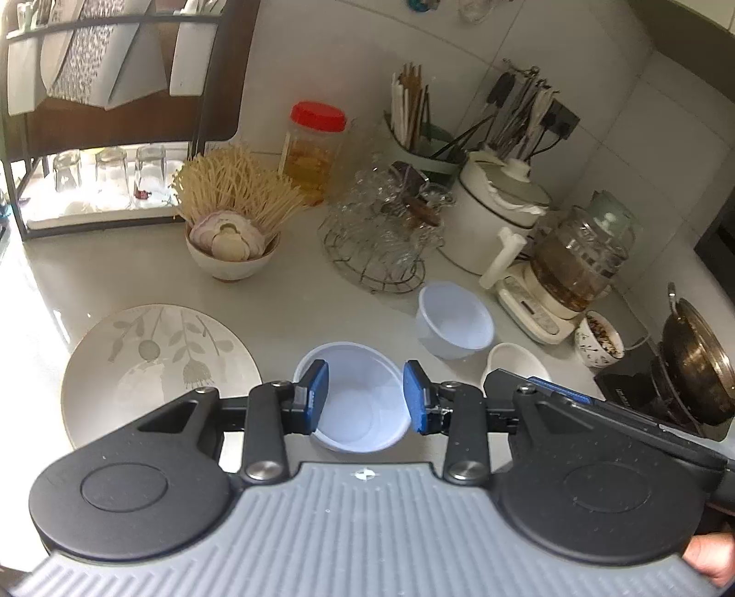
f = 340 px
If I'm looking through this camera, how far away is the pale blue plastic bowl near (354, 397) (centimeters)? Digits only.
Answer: 36.8
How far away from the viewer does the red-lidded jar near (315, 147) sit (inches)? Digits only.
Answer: 20.5
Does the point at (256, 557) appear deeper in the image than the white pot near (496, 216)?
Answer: No
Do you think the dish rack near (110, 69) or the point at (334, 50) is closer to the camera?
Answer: dish rack near (110, 69)
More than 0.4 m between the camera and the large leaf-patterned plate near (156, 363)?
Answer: No
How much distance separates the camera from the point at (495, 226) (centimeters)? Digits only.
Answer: 55.6
